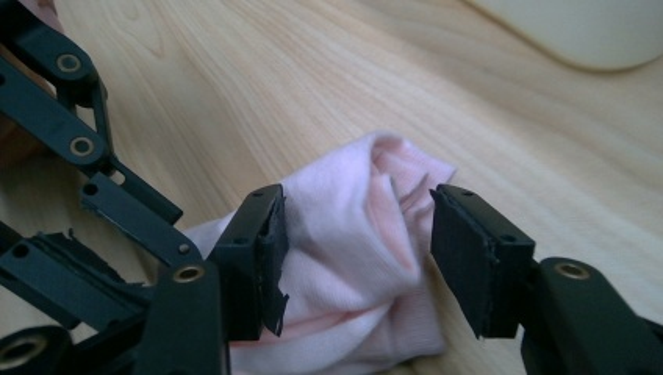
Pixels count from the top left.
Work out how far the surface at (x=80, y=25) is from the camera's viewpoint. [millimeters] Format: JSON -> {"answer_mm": 221}
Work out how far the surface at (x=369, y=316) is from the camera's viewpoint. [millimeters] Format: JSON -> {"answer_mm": 79}
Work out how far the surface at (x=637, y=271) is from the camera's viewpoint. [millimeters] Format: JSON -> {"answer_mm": 102}
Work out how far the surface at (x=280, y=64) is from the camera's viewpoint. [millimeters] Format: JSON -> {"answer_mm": 172}
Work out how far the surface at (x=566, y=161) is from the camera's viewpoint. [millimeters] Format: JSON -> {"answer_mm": 123}
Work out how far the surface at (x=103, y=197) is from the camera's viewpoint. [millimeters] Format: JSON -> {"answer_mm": 85}
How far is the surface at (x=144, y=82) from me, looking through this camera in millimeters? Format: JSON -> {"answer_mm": 183}
